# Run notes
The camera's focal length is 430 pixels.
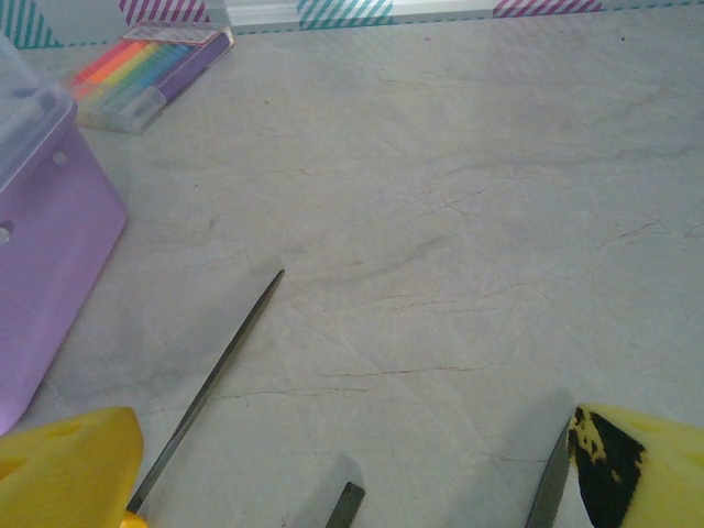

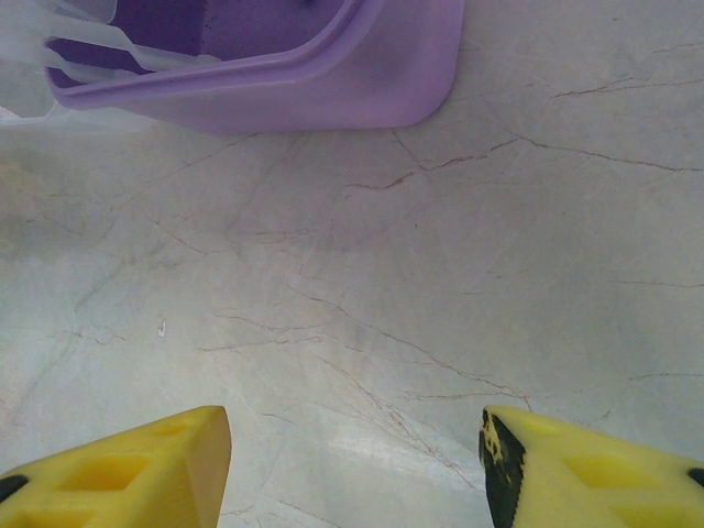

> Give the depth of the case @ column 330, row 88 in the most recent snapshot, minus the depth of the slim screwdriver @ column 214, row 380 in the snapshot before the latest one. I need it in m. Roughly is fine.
-0.06
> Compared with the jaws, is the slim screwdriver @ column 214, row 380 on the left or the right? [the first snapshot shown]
left
